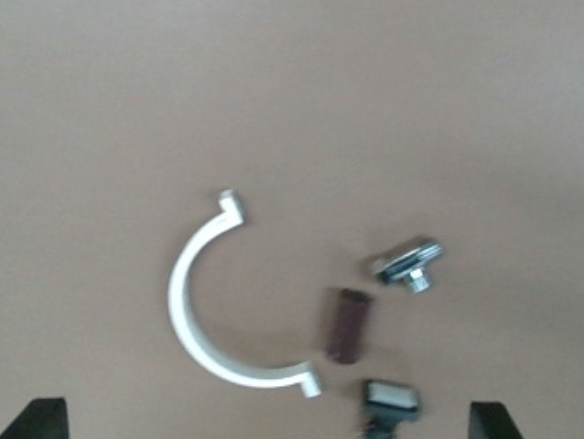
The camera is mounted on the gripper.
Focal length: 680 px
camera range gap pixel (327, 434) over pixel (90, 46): 86 mm
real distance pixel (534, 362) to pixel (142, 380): 362 mm
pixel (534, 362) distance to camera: 627 mm
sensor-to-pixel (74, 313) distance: 628 mm
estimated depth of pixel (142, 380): 643 mm
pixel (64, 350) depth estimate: 638 mm
